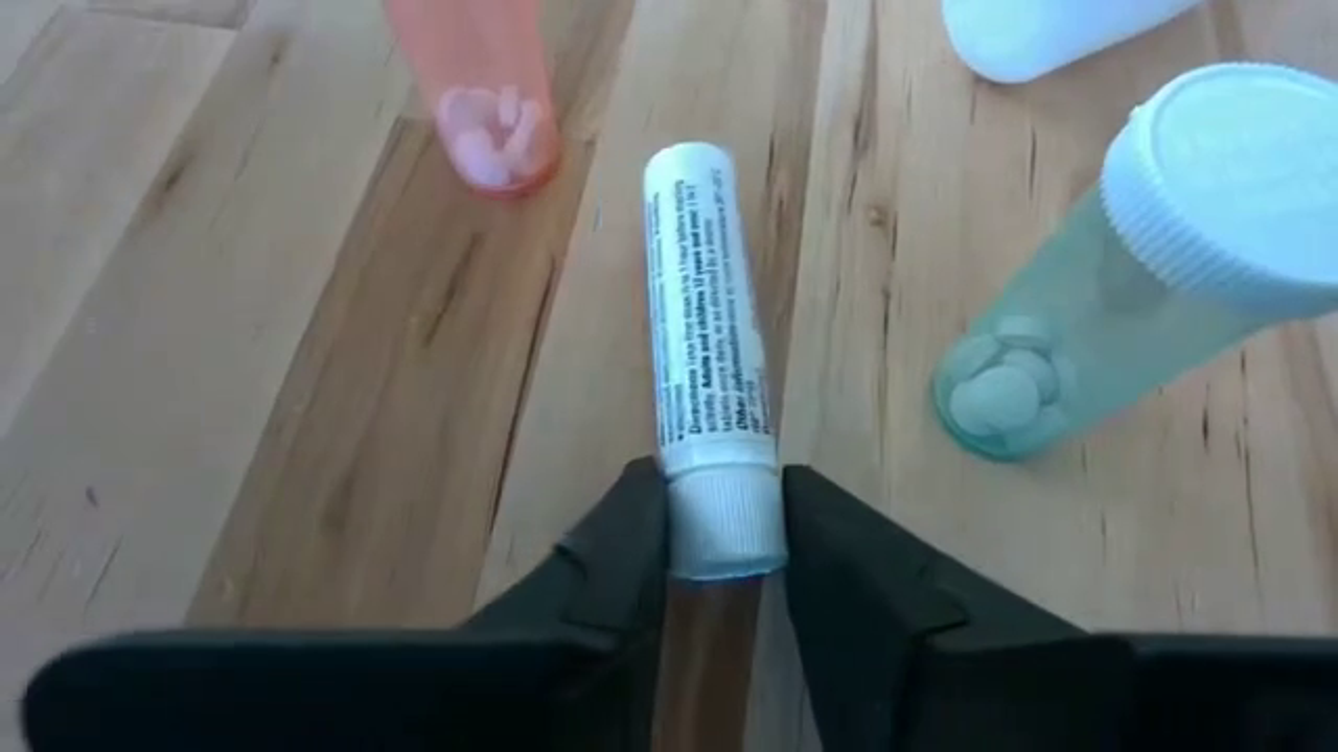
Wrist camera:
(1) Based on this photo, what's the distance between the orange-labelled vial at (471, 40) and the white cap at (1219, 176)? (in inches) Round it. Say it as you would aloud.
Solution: four inches
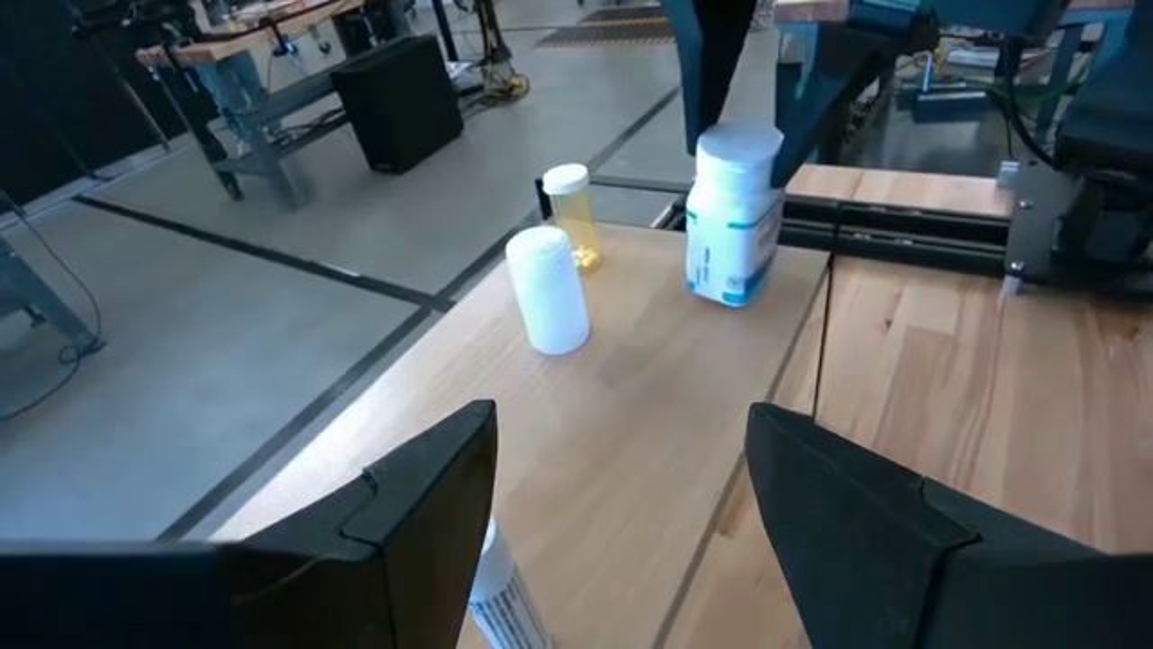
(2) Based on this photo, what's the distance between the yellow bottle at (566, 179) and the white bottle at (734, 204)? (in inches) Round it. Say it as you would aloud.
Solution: four inches
